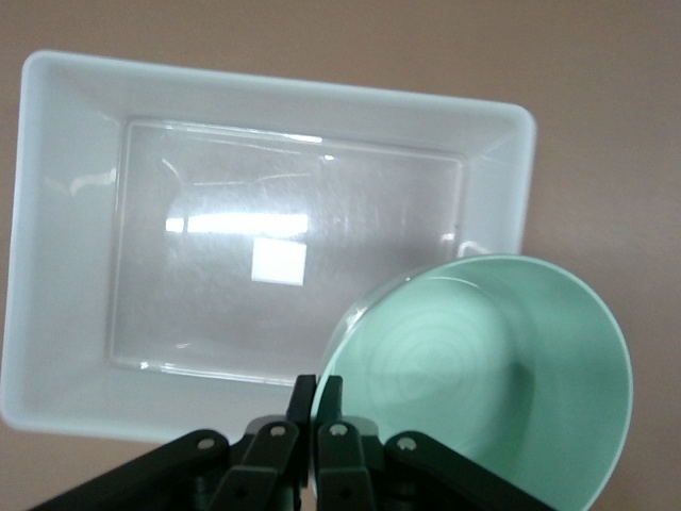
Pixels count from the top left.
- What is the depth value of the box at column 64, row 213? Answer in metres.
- about 0.292 m
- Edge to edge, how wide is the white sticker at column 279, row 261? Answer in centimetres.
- about 4.5 cm
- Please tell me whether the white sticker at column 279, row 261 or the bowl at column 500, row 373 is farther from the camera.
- the white sticker
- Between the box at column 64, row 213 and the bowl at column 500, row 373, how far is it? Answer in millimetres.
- about 304 mm
